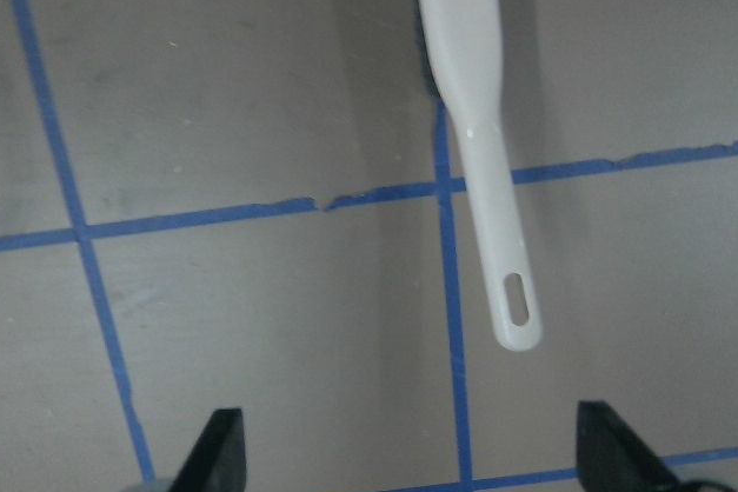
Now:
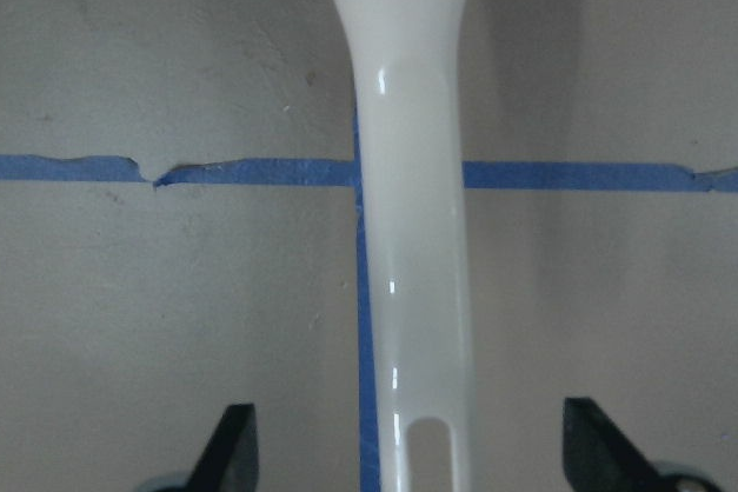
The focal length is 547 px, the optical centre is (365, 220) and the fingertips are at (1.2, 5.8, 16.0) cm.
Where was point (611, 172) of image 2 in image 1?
[570, 167]
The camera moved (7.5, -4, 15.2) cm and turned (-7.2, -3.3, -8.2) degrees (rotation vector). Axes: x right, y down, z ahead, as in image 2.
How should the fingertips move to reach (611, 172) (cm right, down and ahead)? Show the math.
Same point in image 1: (570, 167)
Lens distortion: small
Without the rotation = (570, 167) rotated by (7.2, 3.3, 8.2) degrees = (621, 128)
Disparity in y = 128 − 172 = -44 px
Pixels from centre = 128 − 220 = -92 px
Depth = (focal length × move down − pixels from centre × move ahead) ÷ disparity = (547 × (-4) − (-92) × 15.2) ÷ (-44) = (-2188 − (-1398.4)) ÷ (-44) = -789.6 ÷ (-44) = 17.9 cm
Right of the camera = (x − centre x) × depth ÷ focal length = (611 − 365) × 17.9 ÷ 547 = 8.1 cm
Down from the camera = (y − centre y) × depth ÷ focal length = (172 − 220) × 17.9 ÷ 547 = -1.6 cm
Offset = (right, down, depth) − fingertips = (8.1, -1.6, 17.9) − (1.2, 5.8, 16.0) = (6.9, -7.4, 1.9) cm
Between the fingers? no
